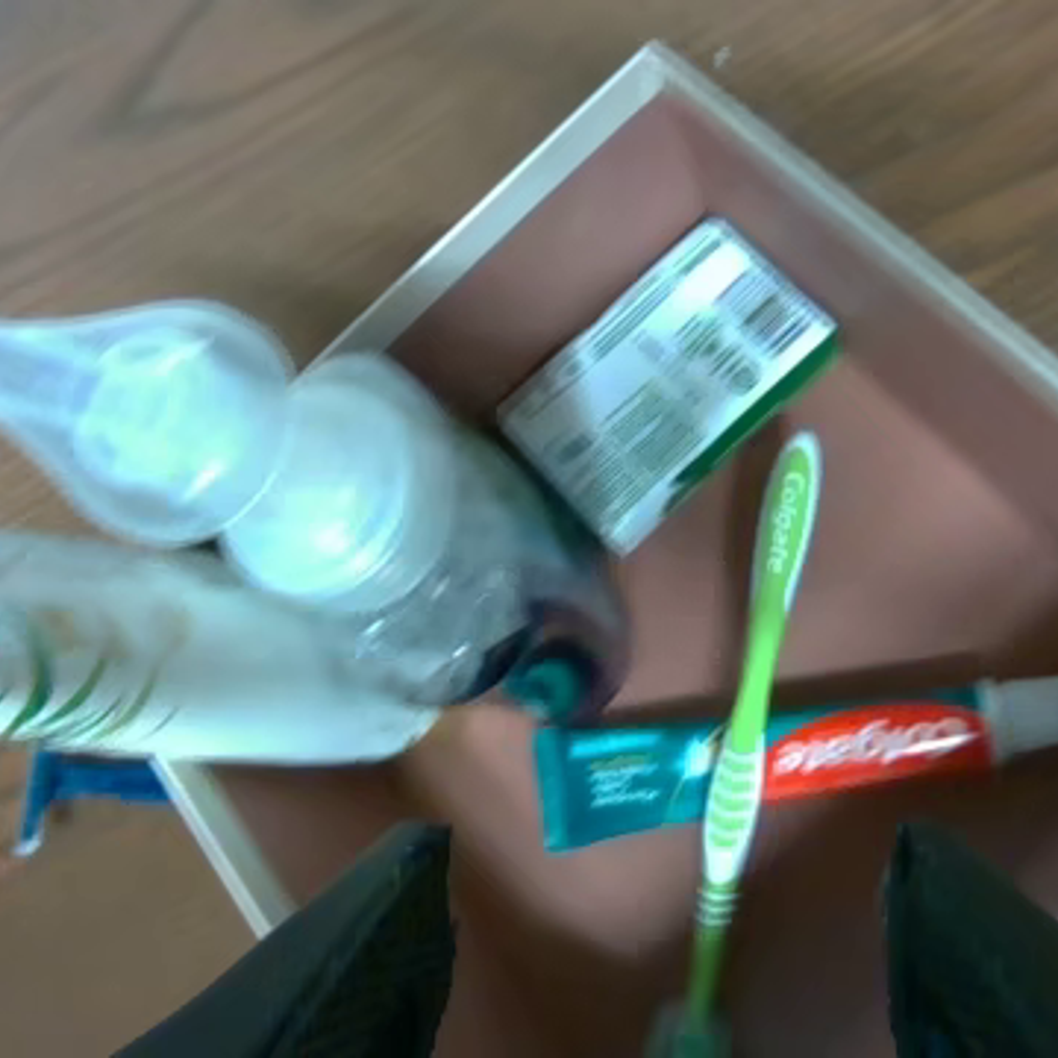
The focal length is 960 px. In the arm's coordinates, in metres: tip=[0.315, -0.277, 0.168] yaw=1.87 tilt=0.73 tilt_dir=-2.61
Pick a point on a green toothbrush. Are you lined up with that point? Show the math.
Green toothbrush: pixel (786, 530)
Going straight down, the gripper lands at: (769, 813)
Gap right in the image ≈ 0.007 m
Gap up in the image ≈ 0.077 m
Image right, in the arm's axes = (cos(yaw), sin(yaw)) = (cos(1.87), sin(1.87)) = (-0.295, 0.956)
Image up, in the arm's axes = (-sin(yaw), cos(yaw)) = (-0.956, -0.295)
Move = gap right * image right + gap up * image up = 0.007 * (-0.295, 0.956) + 0.077 * (-0.956, -0.295) = (-0.076, -0.016) m
New position = tip + move = (0.315, -0.277) + (-0.076, -0.016) = (0.239, -0.293) m
Distance to move = sqrt((-0.076)^2 + (-0.016)^2) = 0.078 m
Lined up (within 0.02 m)? 0.078 >= 0.02, so no
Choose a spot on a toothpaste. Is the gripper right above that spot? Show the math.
Toothpaste: pixel (621, 774)
Going straight down, the gripper lands at: (769, 813)
Gap right in the image ≈ -0.039 m
Gap up in the image ≈ 0.010 m
Image right, in the arm's axes = (cos(yaw), sin(yaw)) = (cos(1.87), sin(1.87)) = (-0.295, 0.956)
Image up, in the arm's axes = (-sin(yaw), cos(yaw)) = (-0.956, -0.295)
Move = gap right * image right + gap up * image up = -0.039 * (-0.295, 0.956) + 0.010 * (-0.956, -0.295) = (0.002, -0.040) m
New position = tip + move = (0.315, -0.277) + (0.002, -0.040) = (0.317, -0.317) m
Distance to move = sqrt(0.002^2 + (-0.040)^2) = 0.040 m
Lined up (within 0.02 m)? 0.040 >= 0.02, so no
